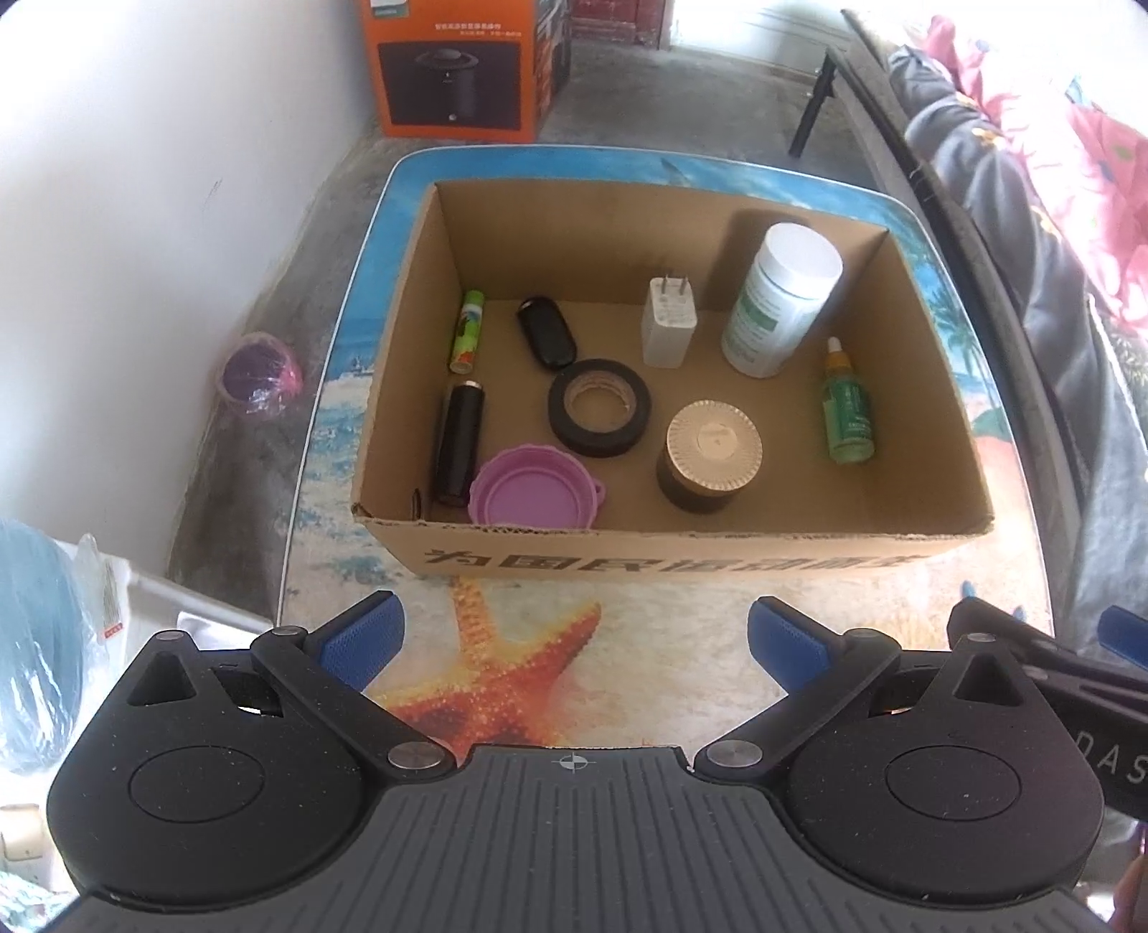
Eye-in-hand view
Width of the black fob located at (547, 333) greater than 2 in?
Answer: nope
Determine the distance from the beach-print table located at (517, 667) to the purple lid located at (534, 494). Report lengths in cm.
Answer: approx. 10.0 cm
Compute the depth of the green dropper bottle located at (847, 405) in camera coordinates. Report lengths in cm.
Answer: approx. 32.6 cm
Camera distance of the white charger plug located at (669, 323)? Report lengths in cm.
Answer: approx. 32.0 cm
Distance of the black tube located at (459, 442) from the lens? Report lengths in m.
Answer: approx. 0.312 m
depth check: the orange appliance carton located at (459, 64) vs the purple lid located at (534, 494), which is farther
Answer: the orange appliance carton
